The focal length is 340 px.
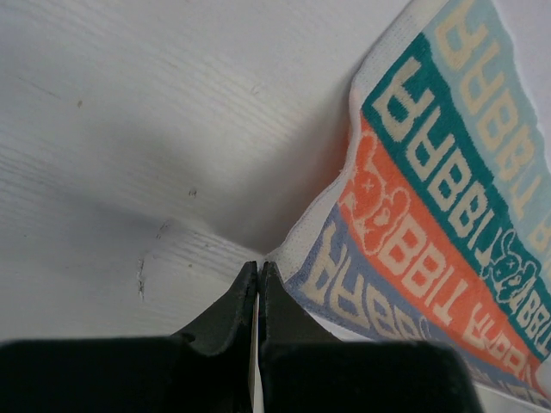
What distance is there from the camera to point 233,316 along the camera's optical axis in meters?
0.09

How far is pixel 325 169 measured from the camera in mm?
202

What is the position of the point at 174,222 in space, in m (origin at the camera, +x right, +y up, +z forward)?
(-0.054, -0.007, 0.171)

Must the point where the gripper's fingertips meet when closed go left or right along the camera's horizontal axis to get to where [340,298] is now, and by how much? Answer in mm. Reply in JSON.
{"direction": "right", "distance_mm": 46}

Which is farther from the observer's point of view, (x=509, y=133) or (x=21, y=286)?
(x=509, y=133)

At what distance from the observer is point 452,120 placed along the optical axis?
228mm

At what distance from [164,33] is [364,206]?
0.14 metres

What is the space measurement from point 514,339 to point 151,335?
398 mm

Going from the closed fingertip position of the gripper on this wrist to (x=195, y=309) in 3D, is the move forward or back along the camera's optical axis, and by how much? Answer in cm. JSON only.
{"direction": "forward", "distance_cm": 4.2}

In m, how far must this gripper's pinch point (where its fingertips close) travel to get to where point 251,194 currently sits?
0.05

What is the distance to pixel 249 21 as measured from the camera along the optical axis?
0.519ft

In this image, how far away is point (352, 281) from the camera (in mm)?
220

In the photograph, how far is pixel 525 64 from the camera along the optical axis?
25.2cm

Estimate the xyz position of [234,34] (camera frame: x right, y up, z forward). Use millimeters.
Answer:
(-22, 82, 157)

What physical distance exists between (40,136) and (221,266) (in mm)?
105

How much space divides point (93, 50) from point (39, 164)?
2.06 inches

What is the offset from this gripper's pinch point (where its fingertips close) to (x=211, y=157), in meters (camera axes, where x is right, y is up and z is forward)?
(-0.027, 0.050, 0.021)

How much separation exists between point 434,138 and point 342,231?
0.302ft

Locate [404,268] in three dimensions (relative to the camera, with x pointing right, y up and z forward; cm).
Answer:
(9.1, -4.4, 24.8)

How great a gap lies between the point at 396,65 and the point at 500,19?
9.6cm

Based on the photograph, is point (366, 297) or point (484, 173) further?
point (484, 173)

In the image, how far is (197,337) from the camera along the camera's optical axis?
2.76 inches

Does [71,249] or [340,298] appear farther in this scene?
[340,298]

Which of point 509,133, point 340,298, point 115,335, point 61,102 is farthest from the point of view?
point 509,133

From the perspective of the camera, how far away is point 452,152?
23.7 cm

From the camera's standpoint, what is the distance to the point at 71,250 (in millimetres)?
153

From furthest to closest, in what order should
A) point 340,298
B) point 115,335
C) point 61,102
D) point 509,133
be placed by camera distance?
point 509,133
point 340,298
point 115,335
point 61,102
